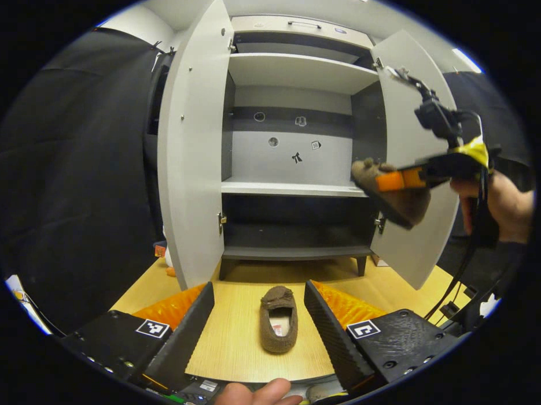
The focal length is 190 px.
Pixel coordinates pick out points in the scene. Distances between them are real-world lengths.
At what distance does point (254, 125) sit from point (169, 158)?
1.686ft

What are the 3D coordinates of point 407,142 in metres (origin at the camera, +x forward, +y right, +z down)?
(0.338, 0.334, -0.168)

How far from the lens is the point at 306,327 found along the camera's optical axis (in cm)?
31.4

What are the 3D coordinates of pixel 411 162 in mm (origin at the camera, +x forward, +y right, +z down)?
(330, 329, -109)

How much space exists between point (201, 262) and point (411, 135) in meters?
0.554

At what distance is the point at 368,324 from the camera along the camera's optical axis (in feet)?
0.216

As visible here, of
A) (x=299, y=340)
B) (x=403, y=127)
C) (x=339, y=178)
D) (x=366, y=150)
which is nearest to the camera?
(x=299, y=340)

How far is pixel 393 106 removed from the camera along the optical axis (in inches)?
14.06

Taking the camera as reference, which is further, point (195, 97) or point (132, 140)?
point (132, 140)

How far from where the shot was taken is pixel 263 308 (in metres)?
0.348

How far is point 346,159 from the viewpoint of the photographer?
69.1cm

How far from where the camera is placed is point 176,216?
218 mm

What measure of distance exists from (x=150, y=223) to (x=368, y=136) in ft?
3.527

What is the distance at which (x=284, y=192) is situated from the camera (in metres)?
0.420

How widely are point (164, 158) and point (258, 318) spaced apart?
0.419 metres

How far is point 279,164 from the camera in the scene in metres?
0.668

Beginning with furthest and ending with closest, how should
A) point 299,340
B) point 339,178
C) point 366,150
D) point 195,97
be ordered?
1. point 339,178
2. point 366,150
3. point 299,340
4. point 195,97

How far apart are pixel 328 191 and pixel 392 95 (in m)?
0.383

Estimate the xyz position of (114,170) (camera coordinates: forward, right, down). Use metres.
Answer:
(0.557, -0.650, -0.159)

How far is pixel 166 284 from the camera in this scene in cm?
42.5

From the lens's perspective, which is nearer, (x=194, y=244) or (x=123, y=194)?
(x=194, y=244)

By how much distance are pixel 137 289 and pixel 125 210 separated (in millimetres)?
455

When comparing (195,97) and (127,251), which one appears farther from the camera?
(127,251)
